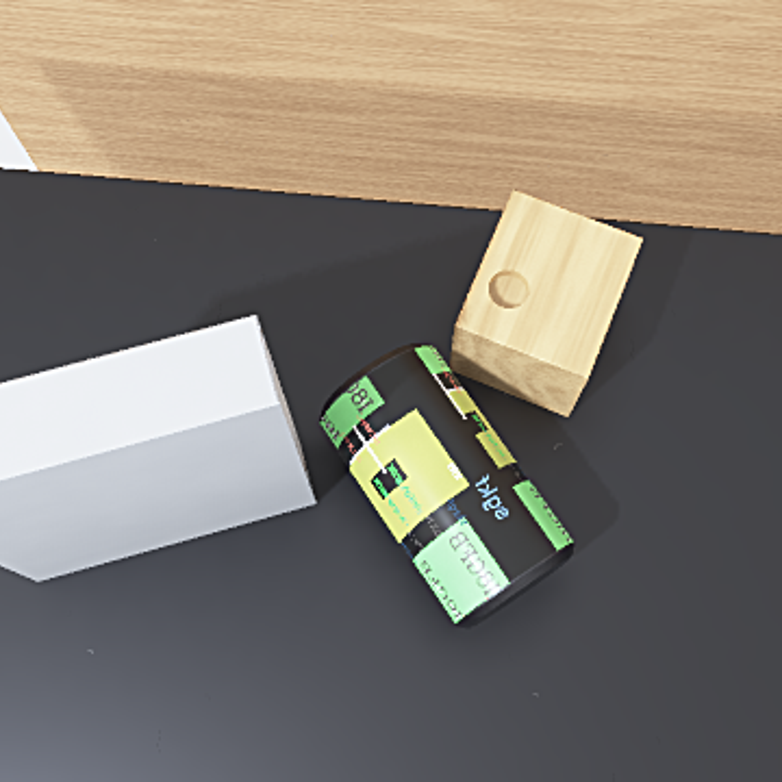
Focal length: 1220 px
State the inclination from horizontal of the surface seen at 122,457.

89 degrees

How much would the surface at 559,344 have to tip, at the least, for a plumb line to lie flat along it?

90 degrees

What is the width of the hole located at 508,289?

1.9 cm

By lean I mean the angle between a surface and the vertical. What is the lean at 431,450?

88 degrees

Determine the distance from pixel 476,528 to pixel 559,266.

12.8 cm

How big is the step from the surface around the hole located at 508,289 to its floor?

0.7 cm

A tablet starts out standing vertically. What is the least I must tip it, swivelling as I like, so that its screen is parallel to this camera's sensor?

74 degrees

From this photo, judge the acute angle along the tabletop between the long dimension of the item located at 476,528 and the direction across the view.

56 degrees

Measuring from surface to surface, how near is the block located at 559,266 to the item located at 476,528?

0.7 cm

